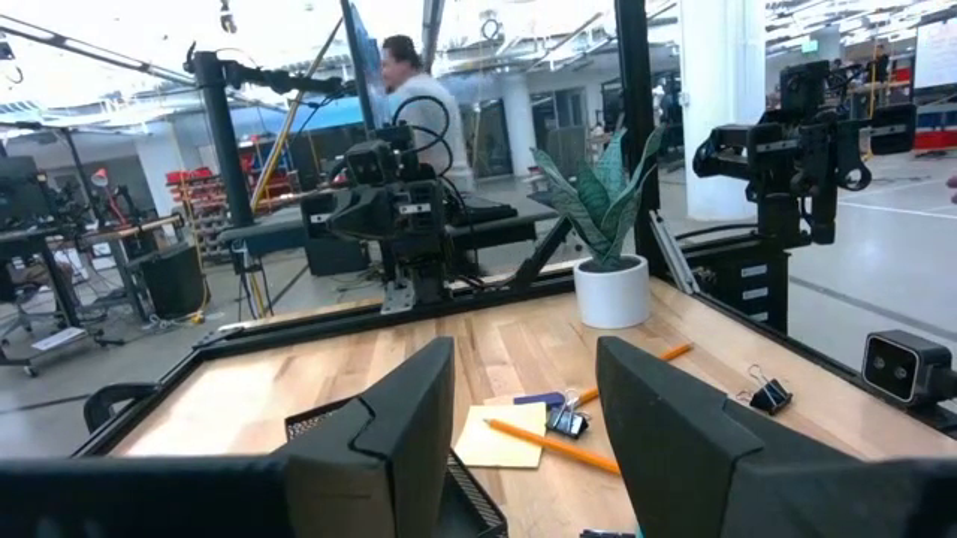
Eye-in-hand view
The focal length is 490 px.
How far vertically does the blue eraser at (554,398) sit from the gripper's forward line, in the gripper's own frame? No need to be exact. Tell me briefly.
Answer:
That's 22 centimeters down, gripper frame.
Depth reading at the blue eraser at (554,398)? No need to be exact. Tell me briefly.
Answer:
The blue eraser at (554,398) sits about 47 centimeters away.
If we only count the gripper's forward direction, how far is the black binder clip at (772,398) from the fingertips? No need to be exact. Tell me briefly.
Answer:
Approx. 24 centimeters.
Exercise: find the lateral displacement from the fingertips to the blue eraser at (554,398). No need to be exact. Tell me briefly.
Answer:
Approximately 6 centimeters to the right.
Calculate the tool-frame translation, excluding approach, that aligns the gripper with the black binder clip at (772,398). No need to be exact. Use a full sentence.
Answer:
The gripper should go 23 centimeters to the right and 18 centimeters down.
